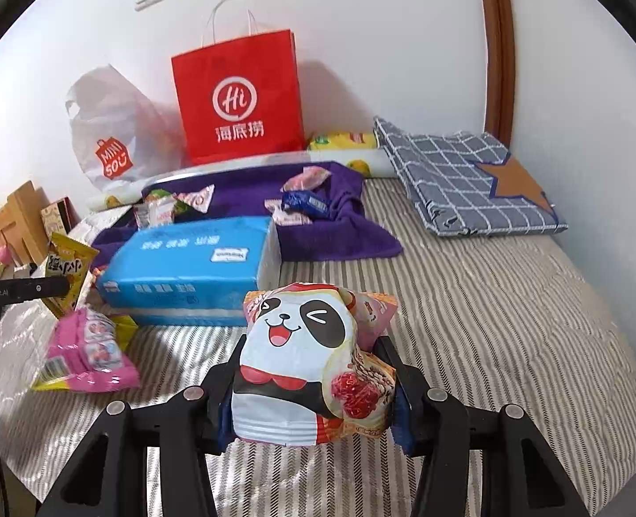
The nearer to the camera, of the spot at 301,40 and the spot at 294,255, is the spot at 294,255.
The segment joining the spot at 294,255 and the spot at 301,40 has a length of 49.0 cm.
The range from the camera to the spot at 381,281 is 24.5 cm.
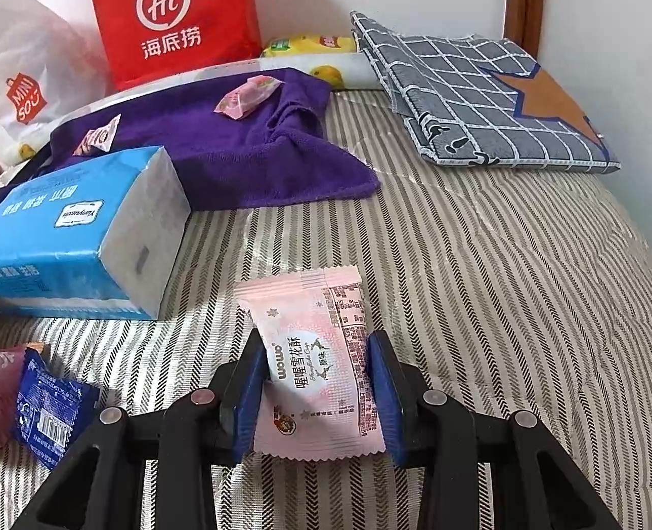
The nearer to the camera, of the spot at 297,69 and the spot at 525,321, is the spot at 525,321.
The segment joining the spot at 398,23 and the spot at 235,498 has a length of 60.9 cm.
The range from the camera to the spot at 309,246 is 16.9 cm.
